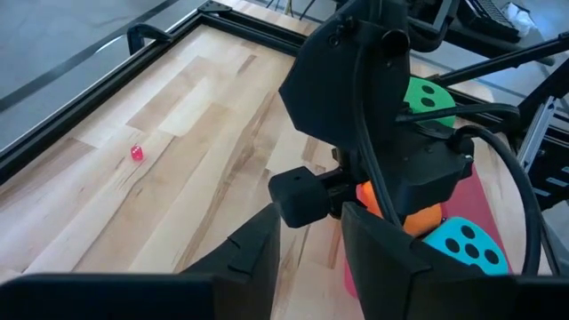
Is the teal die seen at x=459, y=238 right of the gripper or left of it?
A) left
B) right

B)

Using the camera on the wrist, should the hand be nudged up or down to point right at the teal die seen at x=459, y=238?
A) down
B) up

A)

